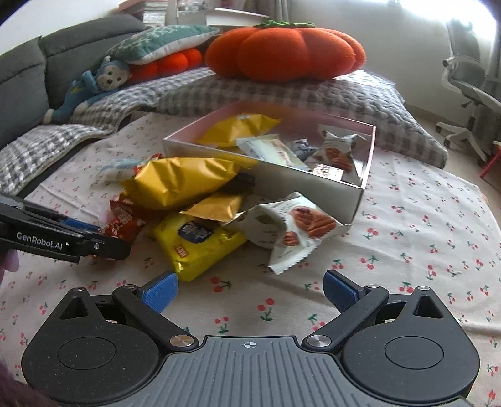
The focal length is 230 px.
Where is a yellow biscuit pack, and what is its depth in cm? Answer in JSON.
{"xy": [193, 243], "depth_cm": 18.0}
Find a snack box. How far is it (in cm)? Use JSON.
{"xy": [274, 181], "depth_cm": 23.6}
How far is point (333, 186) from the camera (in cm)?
20.5
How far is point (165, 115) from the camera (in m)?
0.490
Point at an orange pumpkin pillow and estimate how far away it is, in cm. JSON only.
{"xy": [272, 51], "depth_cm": 34.6}
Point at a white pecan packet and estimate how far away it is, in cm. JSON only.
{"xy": [291, 226], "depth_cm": 15.9}
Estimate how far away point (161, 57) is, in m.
0.593
